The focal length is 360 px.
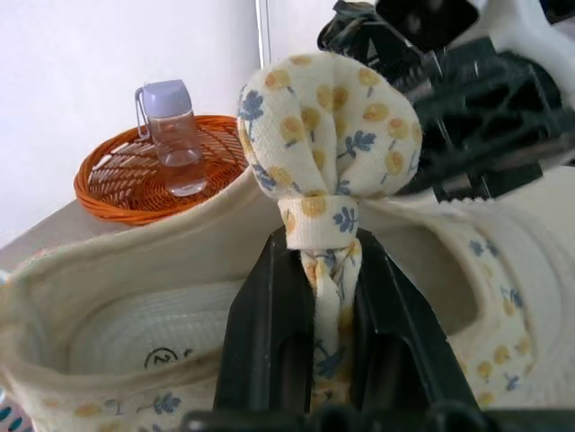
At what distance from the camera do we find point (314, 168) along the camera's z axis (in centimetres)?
6.8

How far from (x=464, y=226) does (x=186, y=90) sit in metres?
0.412

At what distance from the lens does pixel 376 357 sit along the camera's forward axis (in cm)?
6.3

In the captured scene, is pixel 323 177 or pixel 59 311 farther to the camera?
pixel 59 311

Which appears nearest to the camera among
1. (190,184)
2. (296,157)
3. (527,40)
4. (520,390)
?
(296,157)

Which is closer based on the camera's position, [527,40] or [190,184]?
[527,40]

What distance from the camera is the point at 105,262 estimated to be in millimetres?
98

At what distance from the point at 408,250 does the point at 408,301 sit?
0.046 m

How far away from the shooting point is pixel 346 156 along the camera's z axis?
71 millimetres

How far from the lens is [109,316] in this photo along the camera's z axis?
0.106 meters

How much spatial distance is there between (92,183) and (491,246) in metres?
0.472

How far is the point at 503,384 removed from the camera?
87mm

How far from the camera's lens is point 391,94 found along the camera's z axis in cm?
7.3

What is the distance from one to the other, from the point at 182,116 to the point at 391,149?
16.45 inches

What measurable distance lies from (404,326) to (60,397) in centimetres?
7.2

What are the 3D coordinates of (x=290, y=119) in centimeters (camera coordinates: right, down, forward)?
(0.1, -1.8, 6.7)

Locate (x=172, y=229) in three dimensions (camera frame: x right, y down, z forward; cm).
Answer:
(-3.1, 0.4, 9.7)

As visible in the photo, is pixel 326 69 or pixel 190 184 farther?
pixel 190 184

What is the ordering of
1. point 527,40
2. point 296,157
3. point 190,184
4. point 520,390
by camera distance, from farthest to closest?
point 190,184
point 527,40
point 520,390
point 296,157

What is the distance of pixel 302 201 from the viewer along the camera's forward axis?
0.068 meters

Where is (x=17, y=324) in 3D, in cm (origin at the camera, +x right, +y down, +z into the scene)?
(-6.6, 2.7, 8.6)

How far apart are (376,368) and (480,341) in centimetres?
4.0

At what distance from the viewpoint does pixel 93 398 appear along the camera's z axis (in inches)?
2.91
